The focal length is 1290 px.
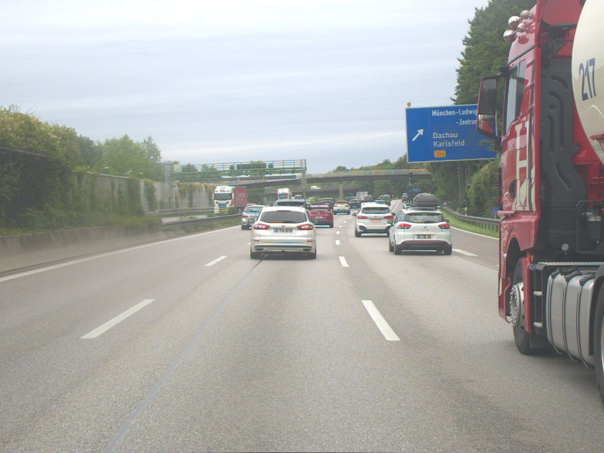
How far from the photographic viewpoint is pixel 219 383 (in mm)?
11051

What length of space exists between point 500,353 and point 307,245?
67.8 ft

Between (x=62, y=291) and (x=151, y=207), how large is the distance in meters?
31.1

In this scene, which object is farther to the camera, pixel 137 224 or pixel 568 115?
pixel 137 224

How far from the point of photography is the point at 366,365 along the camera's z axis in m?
12.3

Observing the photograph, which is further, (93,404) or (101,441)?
(93,404)

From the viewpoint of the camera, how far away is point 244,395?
10.2 m

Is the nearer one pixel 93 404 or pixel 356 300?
pixel 93 404

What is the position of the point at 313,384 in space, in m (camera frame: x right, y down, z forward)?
(0.10, 1.32, 10.86)

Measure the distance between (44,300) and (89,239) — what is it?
1818 cm

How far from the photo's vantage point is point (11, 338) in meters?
14.4

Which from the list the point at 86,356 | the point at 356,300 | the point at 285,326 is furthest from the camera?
the point at 356,300

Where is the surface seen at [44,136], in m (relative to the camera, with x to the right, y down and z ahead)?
(-6.98, -2.42, 35.06)

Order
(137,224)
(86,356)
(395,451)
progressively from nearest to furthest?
(395,451), (86,356), (137,224)

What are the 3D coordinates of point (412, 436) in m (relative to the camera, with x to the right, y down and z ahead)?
(0.73, 1.38, 8.59)

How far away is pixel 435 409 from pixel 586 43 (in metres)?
3.68

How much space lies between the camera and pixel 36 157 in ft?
113

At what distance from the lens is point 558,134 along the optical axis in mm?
11340

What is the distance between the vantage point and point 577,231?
11543 millimetres

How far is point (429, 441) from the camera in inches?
331

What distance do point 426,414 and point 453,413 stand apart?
0.68ft

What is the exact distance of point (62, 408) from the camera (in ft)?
31.6

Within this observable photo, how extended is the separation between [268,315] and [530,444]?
9.49 metres
